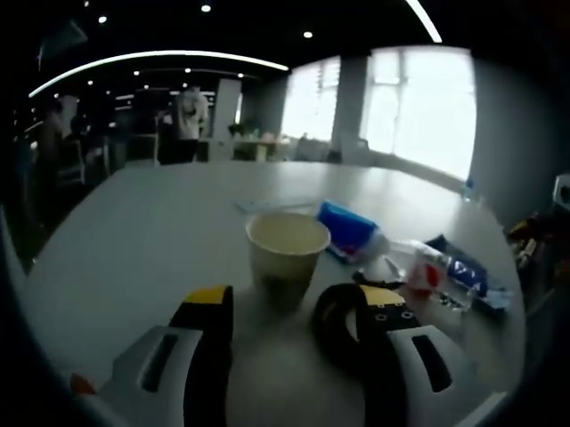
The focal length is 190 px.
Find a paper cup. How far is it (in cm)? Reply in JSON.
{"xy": [288, 242], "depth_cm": 18.3}
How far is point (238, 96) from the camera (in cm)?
477.0
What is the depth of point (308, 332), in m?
0.14
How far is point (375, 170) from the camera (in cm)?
143.4
